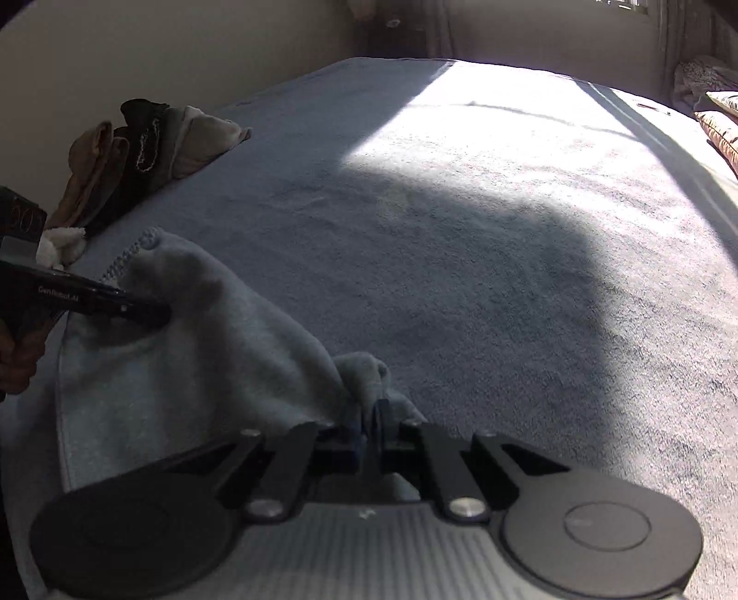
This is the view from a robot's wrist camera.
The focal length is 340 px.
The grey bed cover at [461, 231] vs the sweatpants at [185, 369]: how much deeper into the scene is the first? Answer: 9.7cm
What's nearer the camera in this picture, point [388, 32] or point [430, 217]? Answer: point [430, 217]
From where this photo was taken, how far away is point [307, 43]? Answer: 157.3cm
